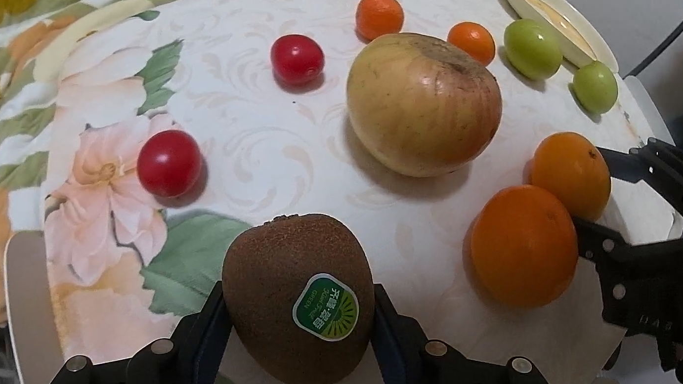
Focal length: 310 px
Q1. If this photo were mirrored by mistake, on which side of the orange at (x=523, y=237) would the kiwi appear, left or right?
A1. right

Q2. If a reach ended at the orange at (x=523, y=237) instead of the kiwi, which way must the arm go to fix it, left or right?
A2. left

